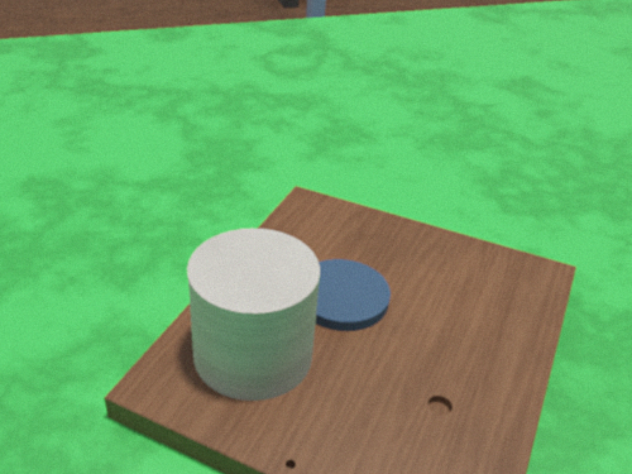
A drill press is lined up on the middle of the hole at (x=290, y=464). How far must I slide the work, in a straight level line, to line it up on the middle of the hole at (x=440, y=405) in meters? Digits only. 0.070
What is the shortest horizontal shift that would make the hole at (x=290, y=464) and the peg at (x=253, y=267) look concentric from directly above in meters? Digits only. 0.059
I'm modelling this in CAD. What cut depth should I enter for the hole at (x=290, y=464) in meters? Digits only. 0.005
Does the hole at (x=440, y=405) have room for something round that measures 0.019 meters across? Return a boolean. False
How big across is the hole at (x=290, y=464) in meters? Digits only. 0.004
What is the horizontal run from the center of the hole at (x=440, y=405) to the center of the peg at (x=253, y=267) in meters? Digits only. 0.084
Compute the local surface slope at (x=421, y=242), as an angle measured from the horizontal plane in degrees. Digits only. 0
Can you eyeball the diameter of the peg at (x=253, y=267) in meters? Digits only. 0.054
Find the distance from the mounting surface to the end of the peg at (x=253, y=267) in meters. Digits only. 0.051
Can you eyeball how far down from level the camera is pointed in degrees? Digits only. 37
